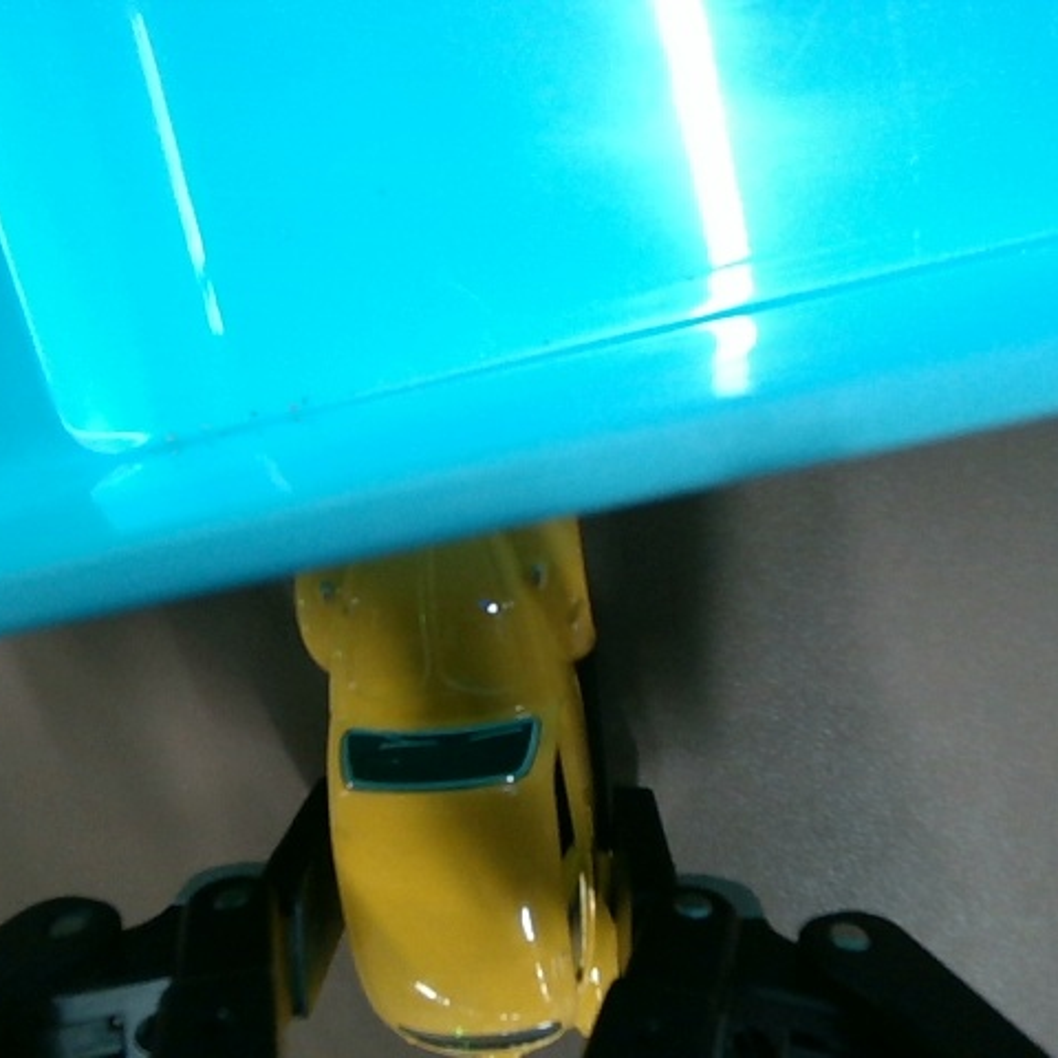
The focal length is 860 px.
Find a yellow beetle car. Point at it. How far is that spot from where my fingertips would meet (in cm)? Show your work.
Where the fingertips would meet: at (484, 861), depth ≈ 16.4 cm
Yellow beetle car: at (470, 869), depth ≈ 12.6 cm
Forward = object depth - fingertip depth = 12.6 - 16.4 = -3.8 cm
Right of the fingertips ≈ 0.0 cm
Down from the fingertips ≈ -1.3 cm
Straight-line distance = sqrt(forward^2 + right^2 + down^2) = sqrt((-3.8)^2 + 0.0^2 + (-1.3)^2) = 4.0 cm
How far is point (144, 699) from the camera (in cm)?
16.6
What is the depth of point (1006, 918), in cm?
15.9
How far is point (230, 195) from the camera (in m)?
0.142
